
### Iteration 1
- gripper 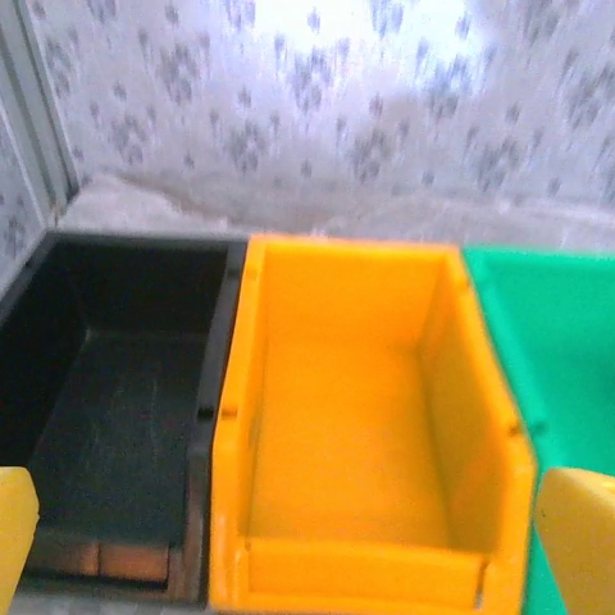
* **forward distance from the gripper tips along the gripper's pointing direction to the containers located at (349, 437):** 0.155 metres

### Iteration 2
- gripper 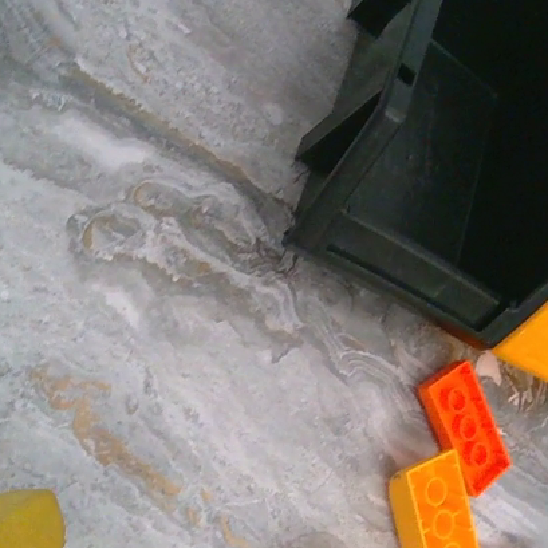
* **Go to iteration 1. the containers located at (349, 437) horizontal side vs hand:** right

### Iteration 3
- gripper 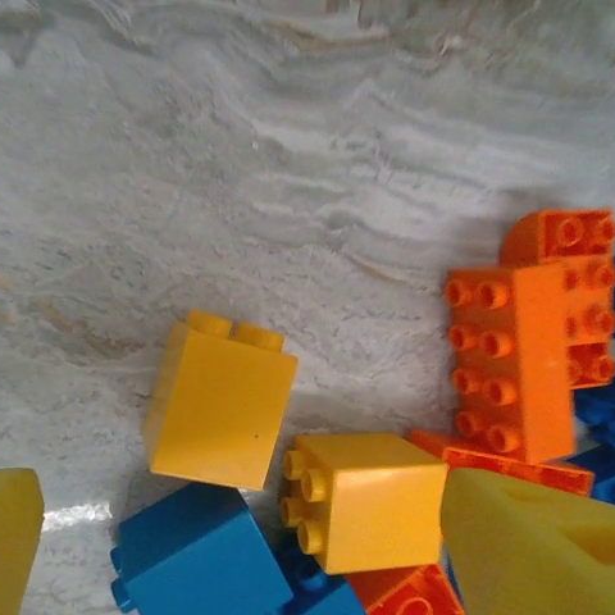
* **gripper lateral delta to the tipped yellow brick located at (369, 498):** right 0.038 metres

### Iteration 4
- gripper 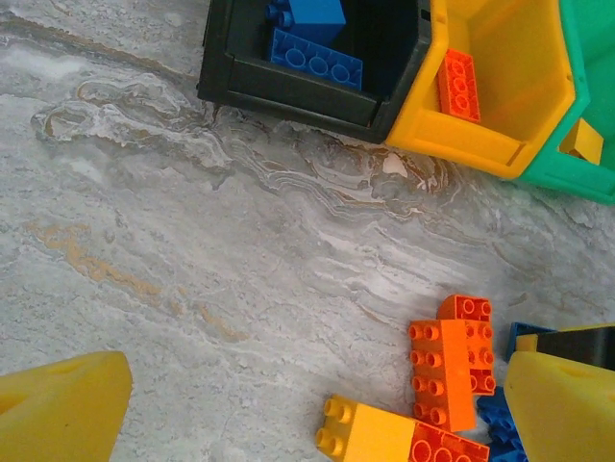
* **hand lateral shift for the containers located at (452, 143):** right 0.093 metres
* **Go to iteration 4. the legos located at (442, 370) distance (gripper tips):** 0.161 metres
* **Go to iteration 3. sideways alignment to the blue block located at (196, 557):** left 0.012 metres
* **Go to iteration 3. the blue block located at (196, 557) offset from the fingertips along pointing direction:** 0.023 metres
